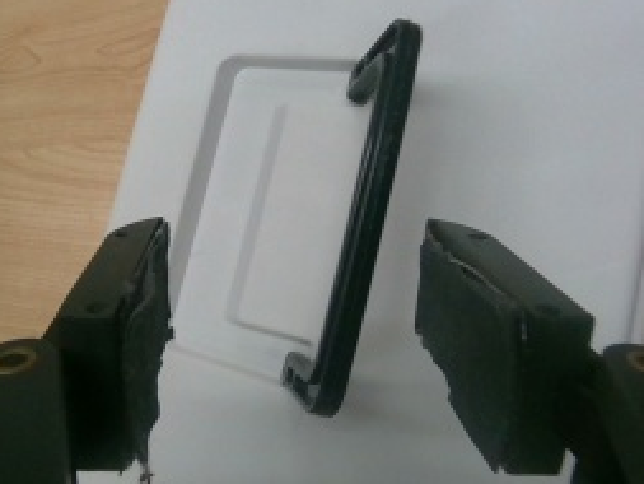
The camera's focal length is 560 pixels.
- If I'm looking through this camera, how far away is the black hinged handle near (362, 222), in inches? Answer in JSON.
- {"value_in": 5.5}
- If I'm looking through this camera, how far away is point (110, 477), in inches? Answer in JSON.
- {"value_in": 7.5}
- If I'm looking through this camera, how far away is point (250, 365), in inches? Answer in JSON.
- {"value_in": 7.3}
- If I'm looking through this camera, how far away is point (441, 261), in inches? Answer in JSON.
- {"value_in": 3.9}
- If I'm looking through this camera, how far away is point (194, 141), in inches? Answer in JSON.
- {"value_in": 8.1}
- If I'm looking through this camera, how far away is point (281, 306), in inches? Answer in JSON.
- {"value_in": 7.4}
